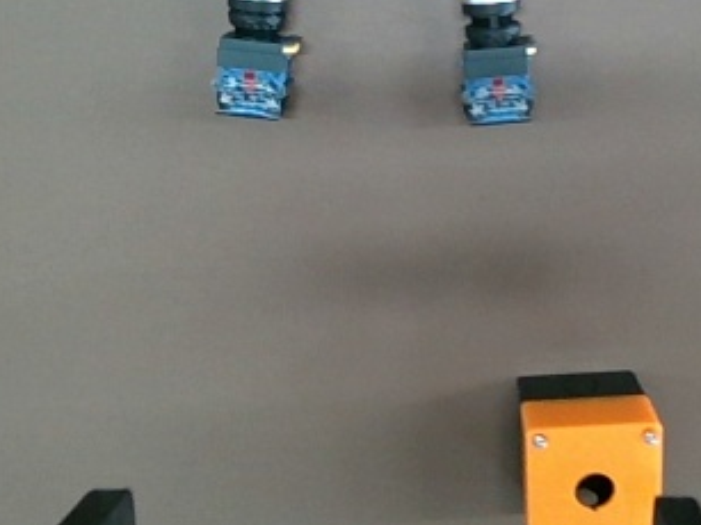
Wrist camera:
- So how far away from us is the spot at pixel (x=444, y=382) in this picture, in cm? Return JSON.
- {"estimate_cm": 52.7}
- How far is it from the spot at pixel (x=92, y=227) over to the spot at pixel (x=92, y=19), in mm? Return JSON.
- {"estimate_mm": 115}
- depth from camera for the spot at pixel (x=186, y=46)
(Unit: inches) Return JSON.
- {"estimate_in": 18.7}
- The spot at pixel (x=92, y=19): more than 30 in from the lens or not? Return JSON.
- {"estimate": false}
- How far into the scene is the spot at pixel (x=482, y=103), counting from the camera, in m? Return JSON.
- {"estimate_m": 0.444}
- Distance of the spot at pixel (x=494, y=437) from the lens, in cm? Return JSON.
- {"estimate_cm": 53.6}
